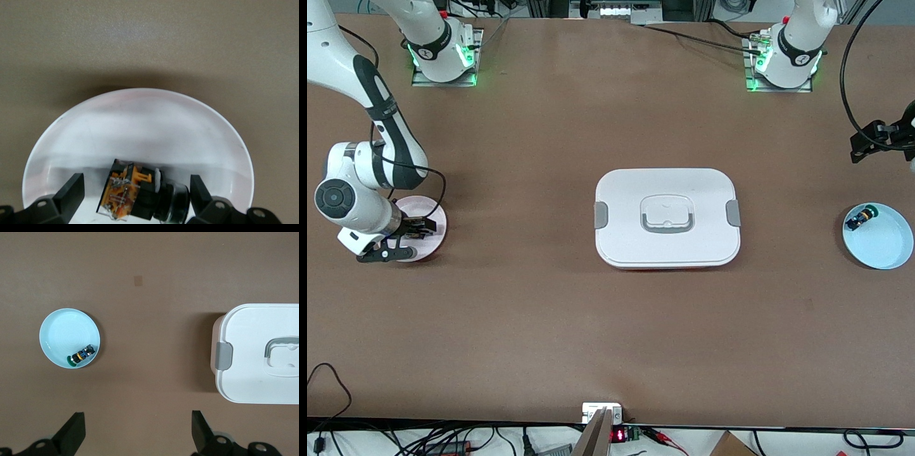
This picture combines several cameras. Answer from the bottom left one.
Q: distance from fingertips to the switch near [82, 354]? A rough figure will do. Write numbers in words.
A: four hundred eighteen millimetres
